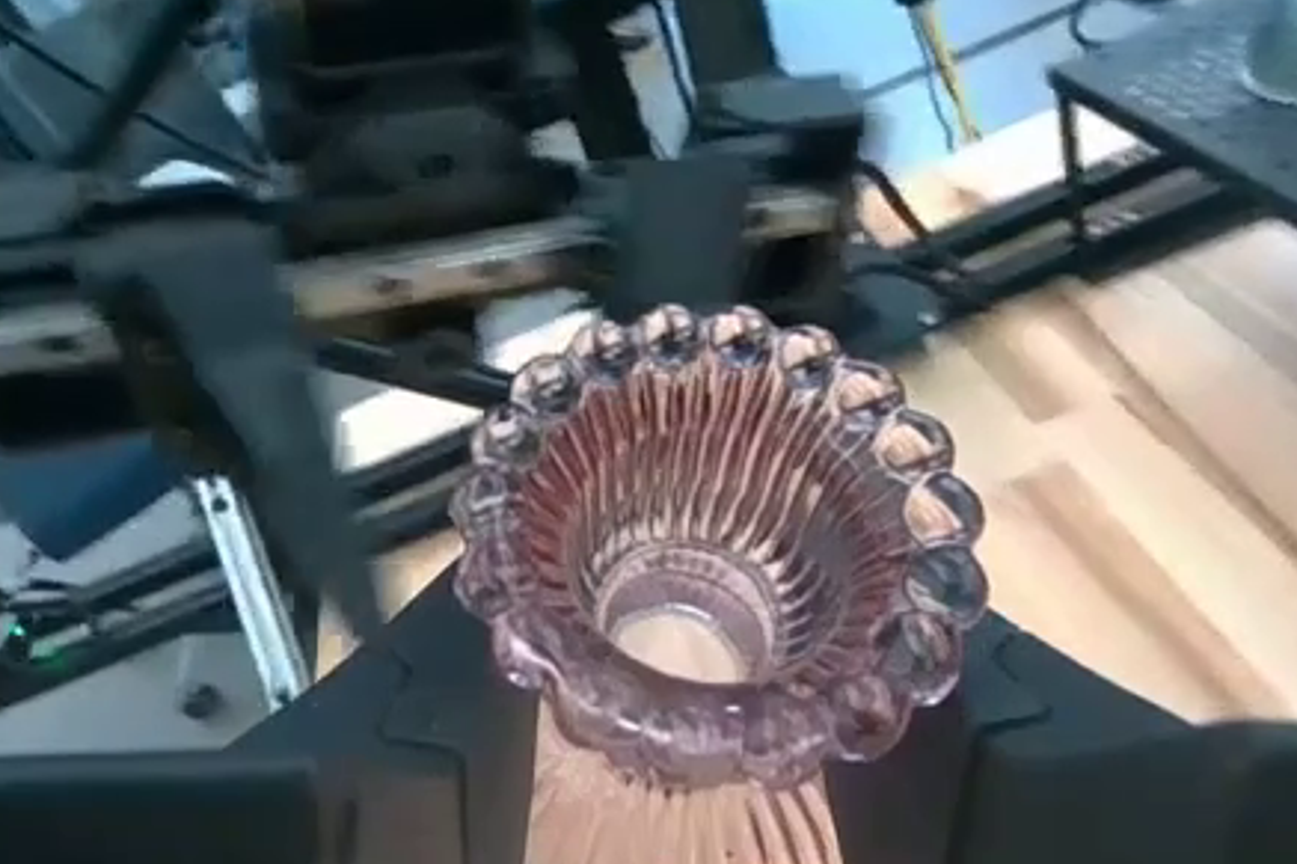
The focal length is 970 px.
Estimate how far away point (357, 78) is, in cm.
18.2
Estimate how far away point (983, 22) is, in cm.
271.2
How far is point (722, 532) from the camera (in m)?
0.088
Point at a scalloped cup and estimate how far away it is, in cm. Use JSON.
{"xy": [713, 485], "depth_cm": 8.8}
